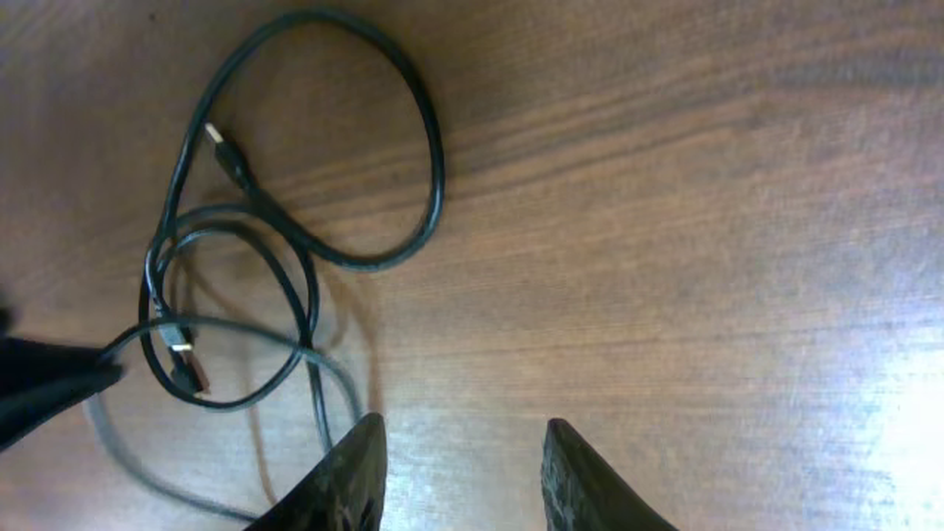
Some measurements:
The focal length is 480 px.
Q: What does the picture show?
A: Dark cables lie loosely looped on a brown wood-grain surface, with two black gripper fingers at the bottom and a blurry dark object at the left edge.
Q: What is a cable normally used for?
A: It carries power or signals between devices.
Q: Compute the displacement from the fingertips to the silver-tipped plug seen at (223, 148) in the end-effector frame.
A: 13.3 centimetres to the left, 2.2 centimetres up, 18.6 centimetres forward
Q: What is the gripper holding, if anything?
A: Nothing is held between its open fingers.
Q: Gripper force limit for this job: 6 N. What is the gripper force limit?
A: 6 N
